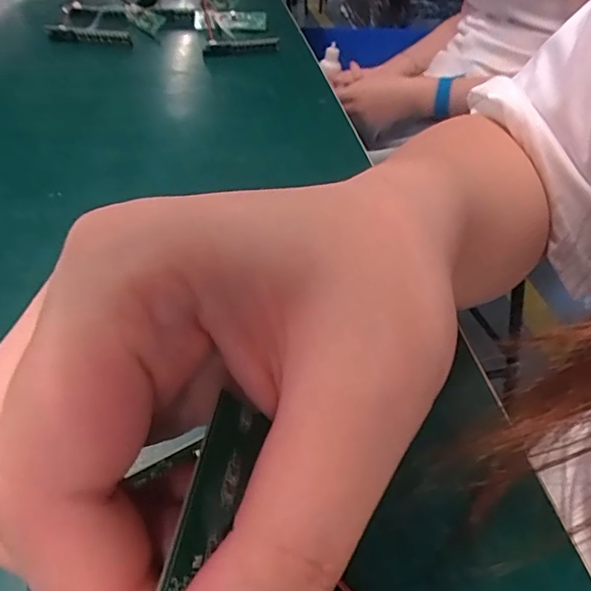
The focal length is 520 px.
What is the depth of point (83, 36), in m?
0.542
